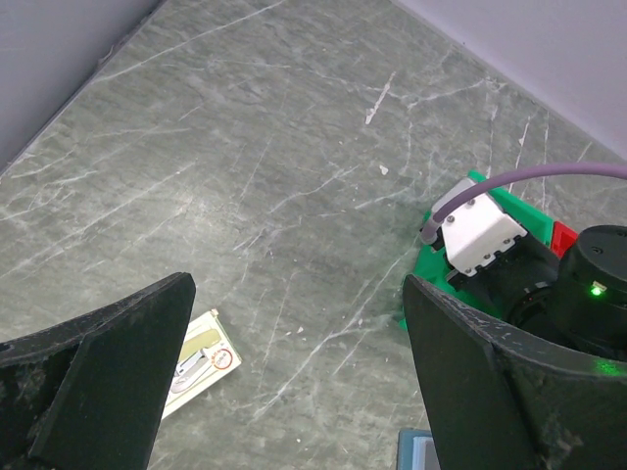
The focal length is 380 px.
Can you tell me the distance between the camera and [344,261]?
1.398 ft

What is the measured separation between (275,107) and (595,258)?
0.35m

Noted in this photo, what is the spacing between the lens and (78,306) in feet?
1.10

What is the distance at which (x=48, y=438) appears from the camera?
73 millimetres

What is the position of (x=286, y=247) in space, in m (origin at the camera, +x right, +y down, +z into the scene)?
(-0.028, 0.010, 0.410)

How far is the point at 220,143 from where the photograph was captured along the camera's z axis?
42.0cm

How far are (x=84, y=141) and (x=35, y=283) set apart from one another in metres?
0.14

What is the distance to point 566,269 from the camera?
9.44 inches

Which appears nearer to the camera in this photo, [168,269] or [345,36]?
[168,269]

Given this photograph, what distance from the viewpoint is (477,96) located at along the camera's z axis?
0.57m

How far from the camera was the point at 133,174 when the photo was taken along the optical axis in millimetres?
381

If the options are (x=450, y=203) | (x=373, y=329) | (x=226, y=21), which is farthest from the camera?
(x=226, y=21)

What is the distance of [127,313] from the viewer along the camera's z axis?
10.5 centimetres

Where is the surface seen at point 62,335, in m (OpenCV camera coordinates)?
(-0.058, 0.023, 0.088)

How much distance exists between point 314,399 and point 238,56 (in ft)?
1.30

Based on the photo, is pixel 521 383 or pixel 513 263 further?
pixel 513 263

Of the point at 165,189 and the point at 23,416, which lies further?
the point at 165,189

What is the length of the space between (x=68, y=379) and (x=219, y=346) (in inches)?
10.23

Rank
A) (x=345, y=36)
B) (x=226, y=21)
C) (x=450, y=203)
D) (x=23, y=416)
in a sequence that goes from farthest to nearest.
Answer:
(x=345, y=36)
(x=226, y=21)
(x=450, y=203)
(x=23, y=416)

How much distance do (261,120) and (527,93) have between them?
448 millimetres

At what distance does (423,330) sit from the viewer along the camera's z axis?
0.429 feet

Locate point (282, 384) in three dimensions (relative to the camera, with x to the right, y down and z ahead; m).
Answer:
(-0.029, 0.142, 0.370)

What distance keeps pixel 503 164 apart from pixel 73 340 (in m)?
0.58
